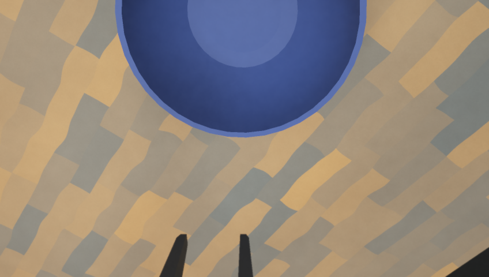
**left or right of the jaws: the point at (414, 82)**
Right.

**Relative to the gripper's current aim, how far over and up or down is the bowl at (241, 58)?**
4 mm right, then 11 mm up.

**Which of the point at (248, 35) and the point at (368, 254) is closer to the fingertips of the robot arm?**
The point at (248, 35).

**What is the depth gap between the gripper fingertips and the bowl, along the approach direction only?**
Roughly 139 mm.

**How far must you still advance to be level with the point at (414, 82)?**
Roughly 143 mm.

